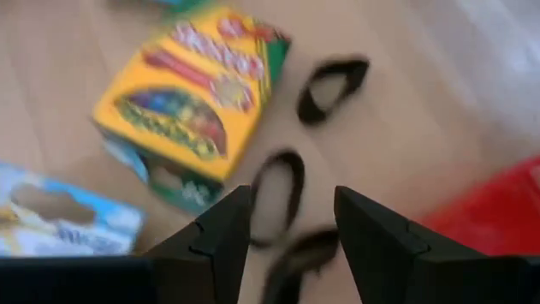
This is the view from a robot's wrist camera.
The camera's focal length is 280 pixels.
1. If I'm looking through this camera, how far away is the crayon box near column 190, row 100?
0.143 metres
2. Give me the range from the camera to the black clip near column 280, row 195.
0.166 metres
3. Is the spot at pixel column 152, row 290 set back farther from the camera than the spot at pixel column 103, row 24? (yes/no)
no
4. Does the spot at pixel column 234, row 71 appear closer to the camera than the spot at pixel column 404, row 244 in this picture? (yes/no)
no
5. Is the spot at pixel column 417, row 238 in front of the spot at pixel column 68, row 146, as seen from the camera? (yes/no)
yes
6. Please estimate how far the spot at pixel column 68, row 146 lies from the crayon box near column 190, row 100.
0.075 metres
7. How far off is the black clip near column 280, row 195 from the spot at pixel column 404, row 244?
0.107 metres
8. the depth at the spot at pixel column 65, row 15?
0.176 metres
